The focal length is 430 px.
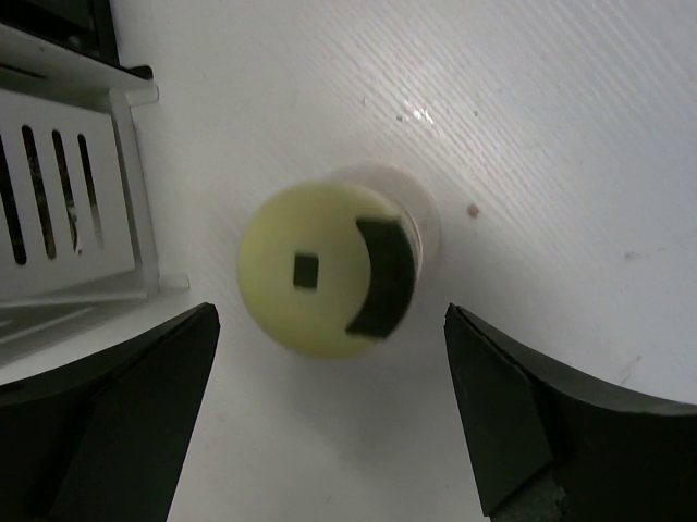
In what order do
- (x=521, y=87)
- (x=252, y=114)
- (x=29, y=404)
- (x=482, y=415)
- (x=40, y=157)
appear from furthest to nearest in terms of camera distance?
(x=252, y=114) → (x=521, y=87) → (x=40, y=157) → (x=482, y=415) → (x=29, y=404)

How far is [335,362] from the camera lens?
0.747ft

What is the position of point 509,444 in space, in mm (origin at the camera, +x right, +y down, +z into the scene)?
(35, 38, 92)

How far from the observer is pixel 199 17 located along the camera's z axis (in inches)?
8.11

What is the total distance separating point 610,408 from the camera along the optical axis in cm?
6.2

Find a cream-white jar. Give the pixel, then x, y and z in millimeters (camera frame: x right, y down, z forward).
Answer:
[321,266], at (-7, 0, 107)

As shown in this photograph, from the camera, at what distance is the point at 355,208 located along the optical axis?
0.103 meters

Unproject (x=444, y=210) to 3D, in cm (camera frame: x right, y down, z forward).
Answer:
(4.6, -2.7, 20.3)

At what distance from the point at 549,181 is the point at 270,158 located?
0.435 ft

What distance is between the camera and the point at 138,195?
0.731ft

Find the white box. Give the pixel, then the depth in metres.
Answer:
(65,218), 0.167 metres

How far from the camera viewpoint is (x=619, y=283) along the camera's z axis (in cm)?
19.6

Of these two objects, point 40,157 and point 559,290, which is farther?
point 559,290

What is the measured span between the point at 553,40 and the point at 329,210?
14.7cm

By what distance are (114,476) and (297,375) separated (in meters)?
0.150

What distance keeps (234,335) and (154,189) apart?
0.295 ft

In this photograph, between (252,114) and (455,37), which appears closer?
(455,37)

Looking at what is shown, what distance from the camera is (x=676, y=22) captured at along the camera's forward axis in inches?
6.80

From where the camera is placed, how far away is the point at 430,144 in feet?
0.651
